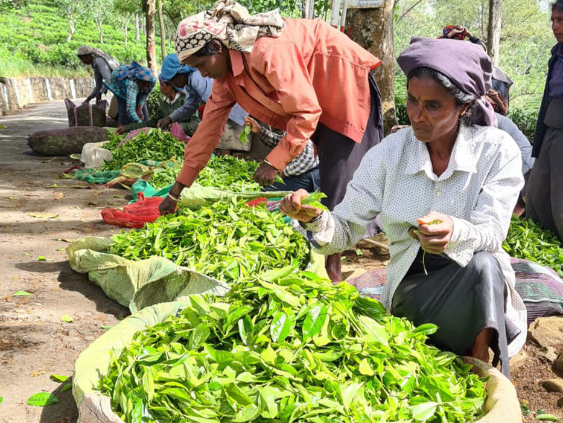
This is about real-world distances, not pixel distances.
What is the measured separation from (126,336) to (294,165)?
181cm

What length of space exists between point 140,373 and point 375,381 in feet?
2.27

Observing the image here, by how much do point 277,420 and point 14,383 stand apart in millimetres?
1348

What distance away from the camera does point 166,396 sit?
5.20 ft

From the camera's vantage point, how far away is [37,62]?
2692 cm

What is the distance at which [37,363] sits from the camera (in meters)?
2.49

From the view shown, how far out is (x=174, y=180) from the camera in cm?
534

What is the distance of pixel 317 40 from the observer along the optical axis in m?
3.06

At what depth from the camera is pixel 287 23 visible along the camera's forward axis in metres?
2.99

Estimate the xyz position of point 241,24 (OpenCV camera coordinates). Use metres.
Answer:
(-0.20, -0.92, 2.80)

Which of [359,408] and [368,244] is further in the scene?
[368,244]

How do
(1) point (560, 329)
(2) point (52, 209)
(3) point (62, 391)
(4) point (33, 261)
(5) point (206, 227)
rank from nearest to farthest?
(3) point (62, 391), (1) point (560, 329), (5) point (206, 227), (4) point (33, 261), (2) point (52, 209)

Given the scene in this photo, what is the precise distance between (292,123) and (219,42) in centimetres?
53

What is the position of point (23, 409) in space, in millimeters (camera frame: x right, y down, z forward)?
(-970, 742, 2138)

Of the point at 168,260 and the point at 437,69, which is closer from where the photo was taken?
the point at 437,69

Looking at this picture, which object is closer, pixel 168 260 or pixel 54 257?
pixel 168 260

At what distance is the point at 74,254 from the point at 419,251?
224 cm

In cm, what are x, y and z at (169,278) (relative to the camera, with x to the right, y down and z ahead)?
(-56, 33, 283)

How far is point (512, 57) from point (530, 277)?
30234 millimetres

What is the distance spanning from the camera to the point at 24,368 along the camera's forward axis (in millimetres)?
2435

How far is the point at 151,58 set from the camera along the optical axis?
12.3 meters

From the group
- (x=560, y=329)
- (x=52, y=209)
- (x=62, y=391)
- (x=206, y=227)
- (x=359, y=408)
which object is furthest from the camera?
(x=52, y=209)

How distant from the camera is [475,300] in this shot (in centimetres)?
184
